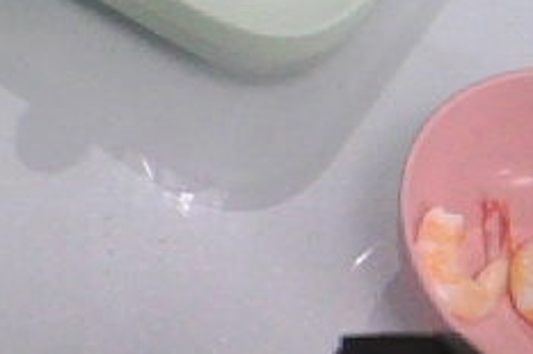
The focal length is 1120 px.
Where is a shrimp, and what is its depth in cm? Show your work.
Pixel: (463, 293)
Edge pixels: (462, 215), (462, 318)
Span in pixels = 318 - 215 = 103 px
Physical span ≈ 3.8 cm
Distance from the camera = focal length · physical span / span in pixels = 1120 · 3.8 / 103 = 41.3 cm
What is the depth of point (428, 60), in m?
0.484
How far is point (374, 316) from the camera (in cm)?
42.1
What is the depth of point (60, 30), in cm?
48.2
